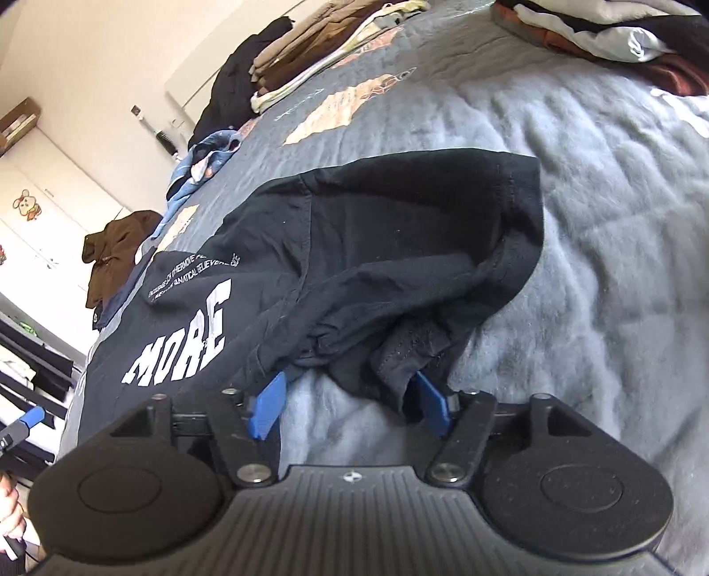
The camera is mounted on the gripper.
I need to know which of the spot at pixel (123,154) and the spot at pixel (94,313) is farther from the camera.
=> The spot at pixel (123,154) lies farther out.
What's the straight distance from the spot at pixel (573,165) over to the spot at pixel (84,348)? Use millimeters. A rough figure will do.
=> The distance is about 2450 mm.
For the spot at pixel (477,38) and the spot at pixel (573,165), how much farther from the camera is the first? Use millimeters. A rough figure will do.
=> Close to 214 mm.
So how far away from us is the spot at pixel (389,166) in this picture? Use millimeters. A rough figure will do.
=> About 167 mm from the camera.
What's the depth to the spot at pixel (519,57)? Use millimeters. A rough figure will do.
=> 250 mm from the camera.
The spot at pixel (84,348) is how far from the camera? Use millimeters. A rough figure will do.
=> 1650 mm from the camera.
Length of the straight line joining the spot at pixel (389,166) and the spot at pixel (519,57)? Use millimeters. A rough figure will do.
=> I'd say 262 mm.
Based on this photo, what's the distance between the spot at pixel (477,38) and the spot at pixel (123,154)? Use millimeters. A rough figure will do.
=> It's about 2373 mm.
